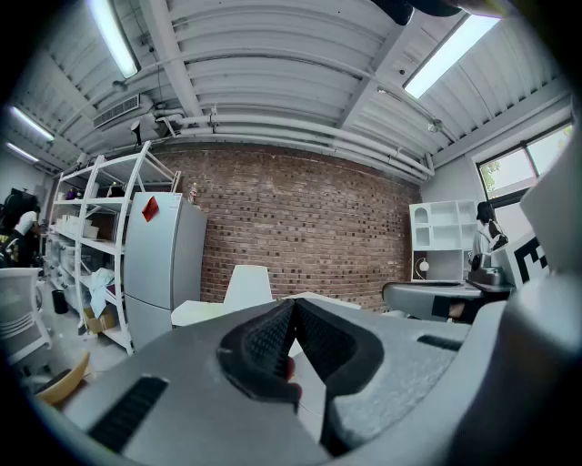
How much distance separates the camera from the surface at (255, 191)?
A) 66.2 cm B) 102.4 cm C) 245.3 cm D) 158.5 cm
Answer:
D) 158.5 cm
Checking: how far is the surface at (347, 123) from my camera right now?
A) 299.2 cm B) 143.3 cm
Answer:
B) 143.3 cm
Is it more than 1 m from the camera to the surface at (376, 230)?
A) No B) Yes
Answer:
B) Yes
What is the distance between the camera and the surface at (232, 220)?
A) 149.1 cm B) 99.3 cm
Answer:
A) 149.1 cm
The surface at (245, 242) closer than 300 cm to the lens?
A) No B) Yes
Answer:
B) Yes
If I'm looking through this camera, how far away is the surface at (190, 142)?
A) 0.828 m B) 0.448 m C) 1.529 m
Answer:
C) 1.529 m
